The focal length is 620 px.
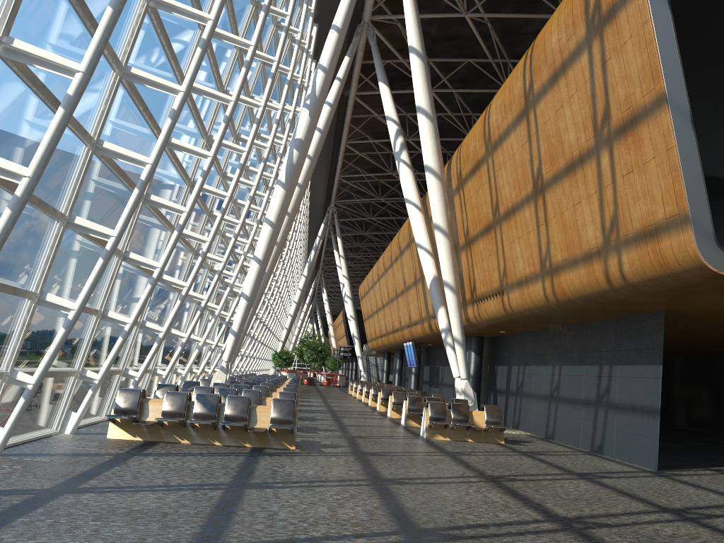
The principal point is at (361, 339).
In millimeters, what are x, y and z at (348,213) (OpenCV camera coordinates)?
(-1309, -12536, 62364)

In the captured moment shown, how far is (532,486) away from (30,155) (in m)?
7.74

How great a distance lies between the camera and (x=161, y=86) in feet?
28.6

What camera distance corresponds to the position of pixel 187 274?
16.6m

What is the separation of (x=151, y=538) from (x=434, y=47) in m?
30.0

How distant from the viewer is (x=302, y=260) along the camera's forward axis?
54.8 meters

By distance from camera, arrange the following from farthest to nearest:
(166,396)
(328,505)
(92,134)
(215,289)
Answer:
(215,289) → (166,396) → (92,134) → (328,505)

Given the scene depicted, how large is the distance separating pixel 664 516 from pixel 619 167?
16.9 ft

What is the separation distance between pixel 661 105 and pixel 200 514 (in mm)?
7625

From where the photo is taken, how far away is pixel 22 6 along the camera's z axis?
6.16 metres

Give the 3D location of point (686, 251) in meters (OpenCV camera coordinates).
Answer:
(4.31, -1.16, 8.26)

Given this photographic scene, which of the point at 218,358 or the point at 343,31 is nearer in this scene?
the point at 343,31

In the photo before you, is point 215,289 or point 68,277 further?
point 215,289

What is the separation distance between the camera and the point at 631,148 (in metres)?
9.09

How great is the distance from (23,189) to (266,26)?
12.6m

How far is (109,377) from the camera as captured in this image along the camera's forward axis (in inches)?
516

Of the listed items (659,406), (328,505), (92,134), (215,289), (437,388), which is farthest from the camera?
(437,388)

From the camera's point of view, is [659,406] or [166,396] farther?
[659,406]

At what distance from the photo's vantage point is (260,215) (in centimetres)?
1950

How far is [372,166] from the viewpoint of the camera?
4779cm

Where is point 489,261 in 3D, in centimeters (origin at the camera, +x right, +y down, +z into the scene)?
(332, -201, 1623)

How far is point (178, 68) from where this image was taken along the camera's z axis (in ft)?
35.4

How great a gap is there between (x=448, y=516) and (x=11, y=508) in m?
4.23
